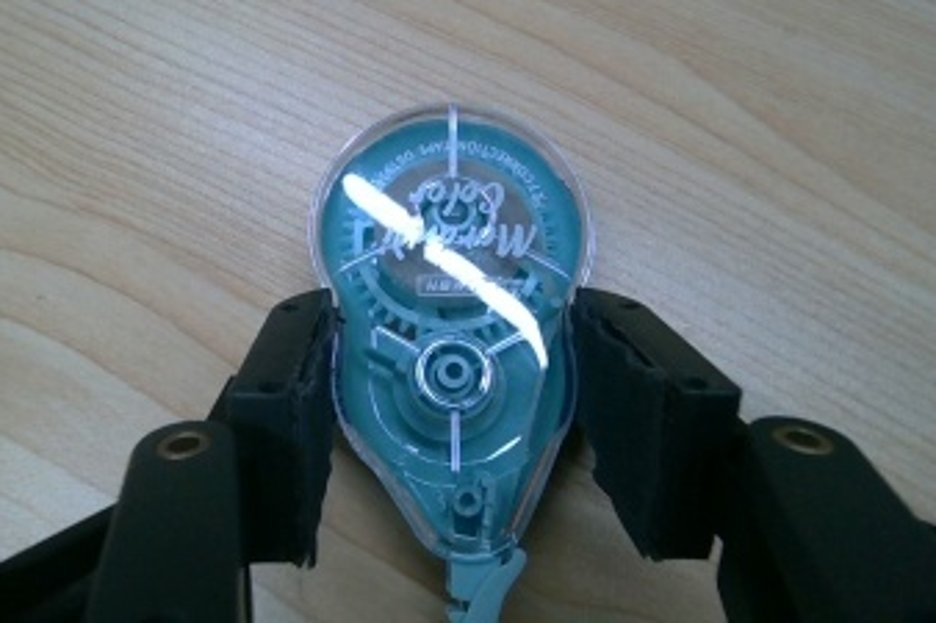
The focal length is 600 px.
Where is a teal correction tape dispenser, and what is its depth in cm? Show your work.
Location: (452, 242)
Endpoints: (430, 110), (507, 588)
Size in pixels = √((507 − 430)² + (588 − 110)²) = 484 px
True size ≈ 7.3 cm
Depth = focal length × true size / size in pixels = 600 × 7.3 / 484 = 9.0 cm
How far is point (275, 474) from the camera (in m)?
0.069
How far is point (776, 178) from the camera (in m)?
0.127
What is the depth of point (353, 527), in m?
0.106
